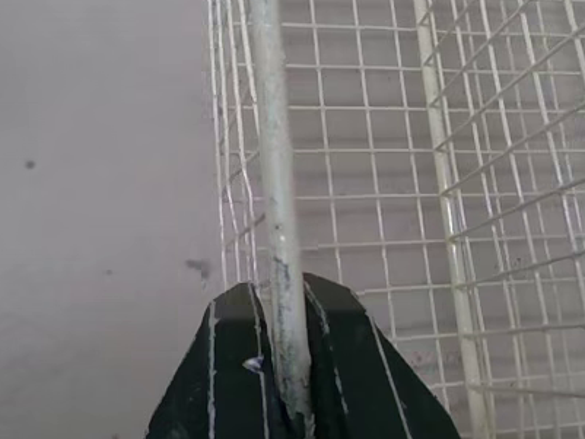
In this picture, how far from the camera is the point at <385, 372>?
about 6.7 centimetres
What's the distance from my viewpoint to the point at <380, 242>?
about 19.6 centimetres
Please identify which of the point at <378, 215> and the point at <54, 301> is nearest the camera.
the point at <54, 301>
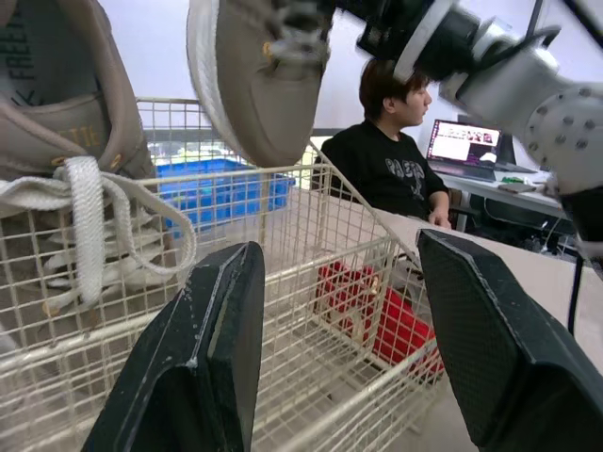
In this picture, how far from the camera is the point at <166, 322>?
about 6.4 centimetres
What's the distance from my viewpoint to the point at <155, 199>?
about 20.8 centimetres
Please identify which of the point at <585, 232> and the point at <382, 130> is nearest the camera.
the point at <585, 232>
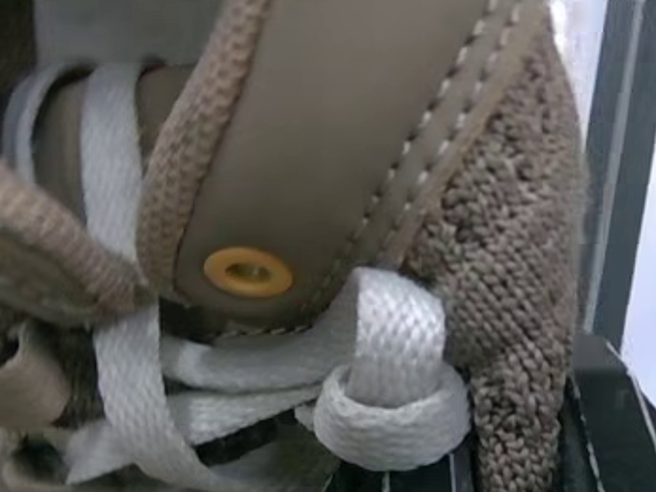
In this picture, how far from the camera is the point at <148, 78>?
about 7.9 centimetres
What's the distance from my viewpoint to the point at <611, 405>?
about 7.0 centimetres
